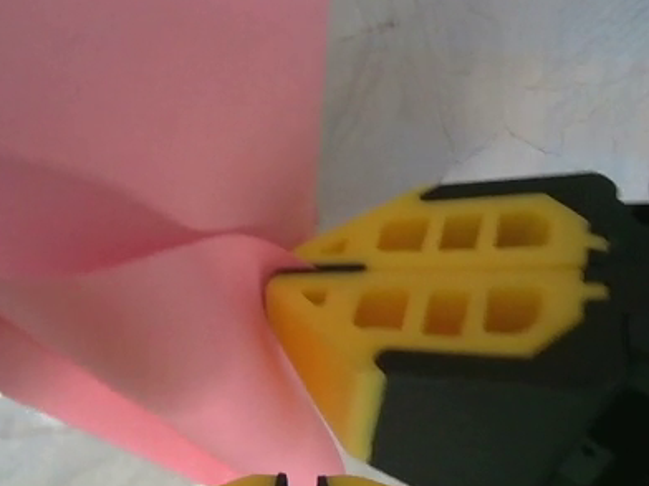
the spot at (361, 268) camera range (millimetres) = 132
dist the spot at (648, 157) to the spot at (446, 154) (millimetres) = 266
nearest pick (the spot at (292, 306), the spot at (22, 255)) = spot at (22, 255)
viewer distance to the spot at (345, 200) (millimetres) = 160
